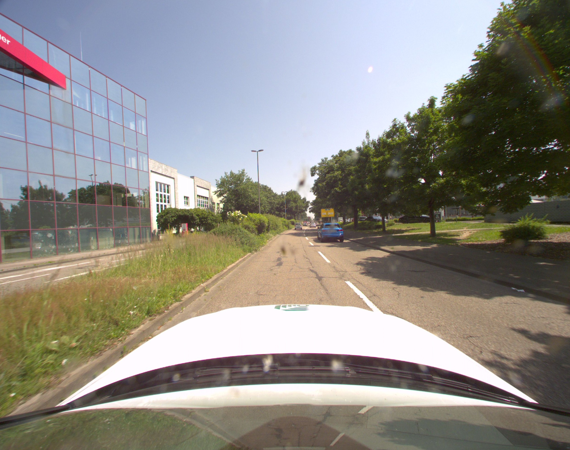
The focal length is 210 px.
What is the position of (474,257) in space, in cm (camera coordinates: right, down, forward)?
(643, 116, 739)

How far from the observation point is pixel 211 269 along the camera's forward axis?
20.1ft

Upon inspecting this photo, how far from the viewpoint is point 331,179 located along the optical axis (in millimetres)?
25607

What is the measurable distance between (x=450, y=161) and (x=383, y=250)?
5.08 m

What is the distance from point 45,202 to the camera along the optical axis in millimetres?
17713

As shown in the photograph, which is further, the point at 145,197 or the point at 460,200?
the point at 145,197

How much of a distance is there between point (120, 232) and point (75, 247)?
418cm

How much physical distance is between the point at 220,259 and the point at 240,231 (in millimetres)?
4279

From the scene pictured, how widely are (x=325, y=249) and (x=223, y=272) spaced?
7.26 m

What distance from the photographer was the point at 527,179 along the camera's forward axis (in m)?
8.52

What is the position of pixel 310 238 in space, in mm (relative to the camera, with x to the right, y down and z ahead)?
(2057, 1445, 20614)

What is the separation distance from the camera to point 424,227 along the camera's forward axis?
69.3 feet

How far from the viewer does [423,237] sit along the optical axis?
1424 cm

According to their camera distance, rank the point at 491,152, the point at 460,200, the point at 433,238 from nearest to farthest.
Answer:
the point at 491,152, the point at 460,200, the point at 433,238

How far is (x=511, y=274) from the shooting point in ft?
17.5

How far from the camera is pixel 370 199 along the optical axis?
915 inches

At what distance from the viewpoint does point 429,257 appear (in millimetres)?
8146

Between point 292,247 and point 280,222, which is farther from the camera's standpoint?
point 280,222

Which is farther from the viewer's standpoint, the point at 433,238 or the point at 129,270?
the point at 433,238

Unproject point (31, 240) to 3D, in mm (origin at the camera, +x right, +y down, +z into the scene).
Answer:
(-20291, 1265, 16832)

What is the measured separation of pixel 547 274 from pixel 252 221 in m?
14.7

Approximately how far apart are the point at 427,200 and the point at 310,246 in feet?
25.3

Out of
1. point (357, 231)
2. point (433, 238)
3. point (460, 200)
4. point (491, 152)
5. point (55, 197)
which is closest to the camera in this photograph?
point (491, 152)
